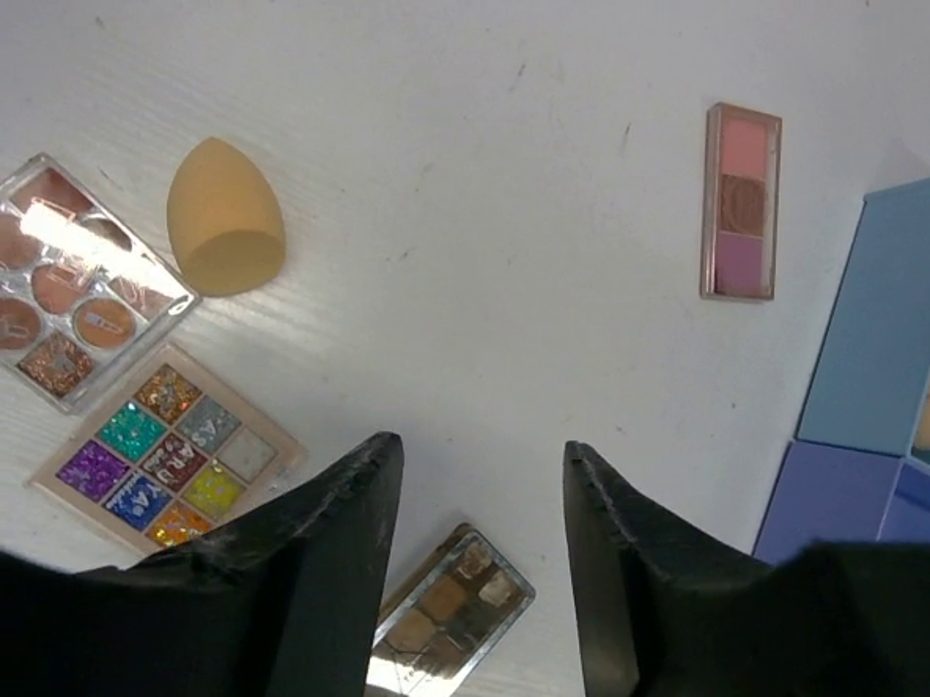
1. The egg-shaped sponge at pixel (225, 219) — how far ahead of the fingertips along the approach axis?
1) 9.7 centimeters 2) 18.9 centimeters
1) 9.7 centimeters
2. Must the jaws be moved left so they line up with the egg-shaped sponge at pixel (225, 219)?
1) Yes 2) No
1) Yes
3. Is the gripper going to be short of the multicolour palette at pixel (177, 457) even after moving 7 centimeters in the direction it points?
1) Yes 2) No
2) No
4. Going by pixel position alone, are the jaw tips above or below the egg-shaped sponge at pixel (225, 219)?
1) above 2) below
2) below
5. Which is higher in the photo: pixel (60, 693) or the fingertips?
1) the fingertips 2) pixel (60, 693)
1) the fingertips
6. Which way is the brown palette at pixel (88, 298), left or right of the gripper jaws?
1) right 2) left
2) left
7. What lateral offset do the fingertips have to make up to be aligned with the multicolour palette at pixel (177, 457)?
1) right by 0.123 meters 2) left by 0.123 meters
2) left by 0.123 meters
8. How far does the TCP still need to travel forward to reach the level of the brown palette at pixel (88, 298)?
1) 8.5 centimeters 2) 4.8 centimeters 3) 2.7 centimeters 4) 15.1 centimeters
1) 8.5 centimeters
